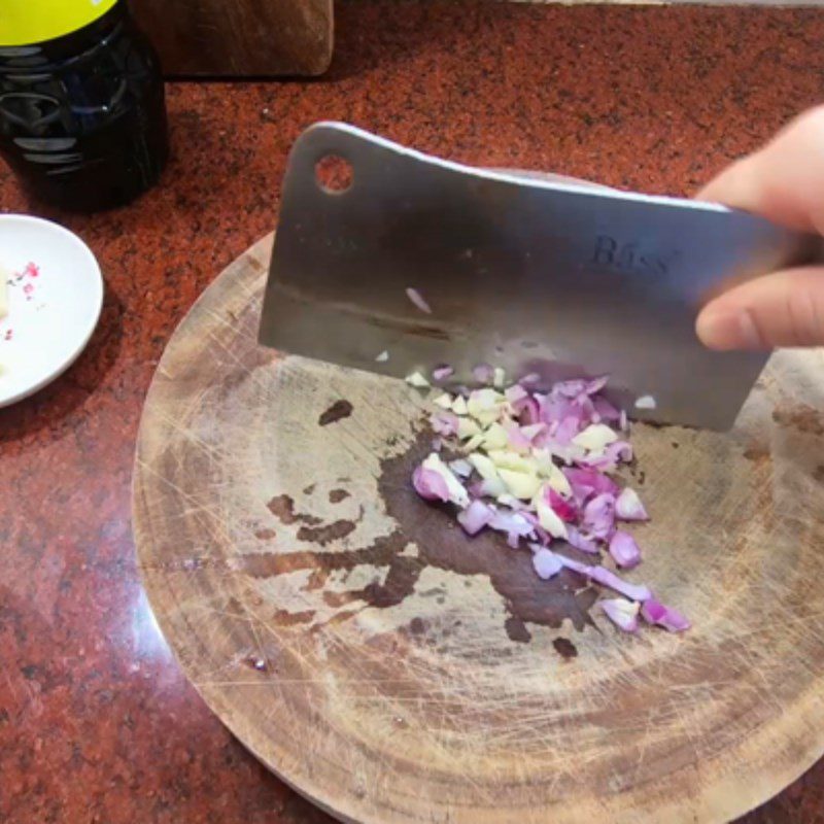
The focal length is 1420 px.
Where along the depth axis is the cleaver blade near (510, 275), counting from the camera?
19.8 in
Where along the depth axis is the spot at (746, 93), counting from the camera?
27.2 in
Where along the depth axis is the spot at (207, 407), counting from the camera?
20.5 in
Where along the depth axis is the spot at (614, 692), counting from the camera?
18.7 in
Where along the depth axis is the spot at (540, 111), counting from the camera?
26.7 in
